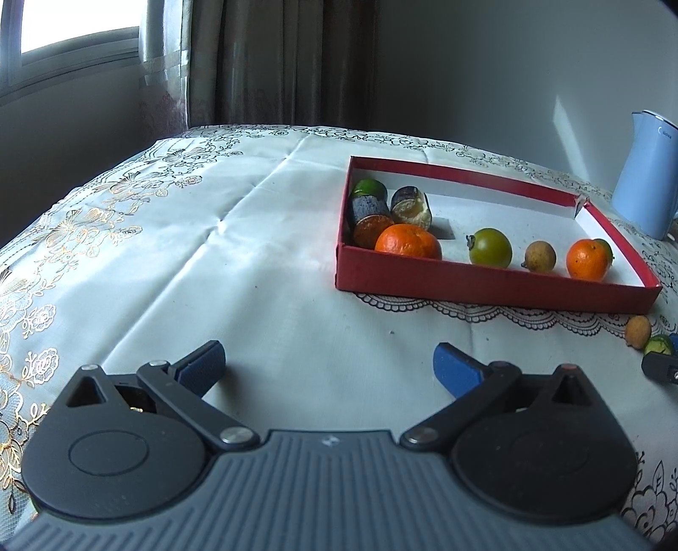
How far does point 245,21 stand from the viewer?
21.97 inches

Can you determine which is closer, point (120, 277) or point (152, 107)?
point (120, 277)

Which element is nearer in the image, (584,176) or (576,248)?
(576,248)

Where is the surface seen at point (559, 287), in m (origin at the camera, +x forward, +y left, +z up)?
(0.174, -0.156, -0.013)

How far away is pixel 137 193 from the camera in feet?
1.039

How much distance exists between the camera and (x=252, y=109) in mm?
733

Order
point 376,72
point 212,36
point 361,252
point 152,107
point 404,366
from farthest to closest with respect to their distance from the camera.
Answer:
point 376,72 > point 152,107 > point 212,36 > point 361,252 > point 404,366

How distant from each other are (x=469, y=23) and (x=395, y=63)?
1.175 feet

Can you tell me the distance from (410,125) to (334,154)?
2.926 feet

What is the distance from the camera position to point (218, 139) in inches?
19.39

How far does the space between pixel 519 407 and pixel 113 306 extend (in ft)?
0.743

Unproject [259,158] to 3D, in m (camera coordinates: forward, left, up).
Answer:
(0.414, 0.099, 0.153)

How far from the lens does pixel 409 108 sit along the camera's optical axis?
3.695ft

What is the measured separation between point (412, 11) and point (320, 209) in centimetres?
117.3

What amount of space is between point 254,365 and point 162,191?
0.269m

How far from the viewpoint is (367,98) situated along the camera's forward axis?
1.195 meters

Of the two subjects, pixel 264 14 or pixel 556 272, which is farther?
pixel 264 14

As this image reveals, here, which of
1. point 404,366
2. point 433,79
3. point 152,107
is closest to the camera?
point 404,366

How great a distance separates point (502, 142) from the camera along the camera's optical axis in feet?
3.182

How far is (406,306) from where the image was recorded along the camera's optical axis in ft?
0.642

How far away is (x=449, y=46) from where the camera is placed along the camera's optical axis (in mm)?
906

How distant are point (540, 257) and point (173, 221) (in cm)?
32.0

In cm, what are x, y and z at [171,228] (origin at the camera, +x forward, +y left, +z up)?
(25.5, 14.1, 3.6)
